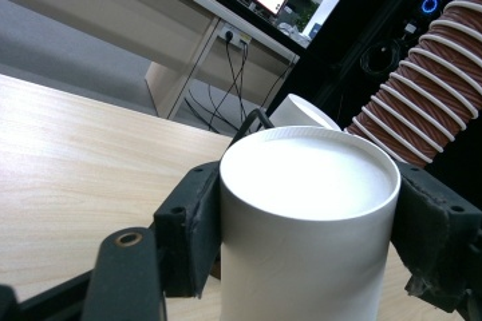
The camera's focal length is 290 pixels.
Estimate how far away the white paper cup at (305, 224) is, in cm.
8.4
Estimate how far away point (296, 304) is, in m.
0.080
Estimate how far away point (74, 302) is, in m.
0.062
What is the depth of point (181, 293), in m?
0.074
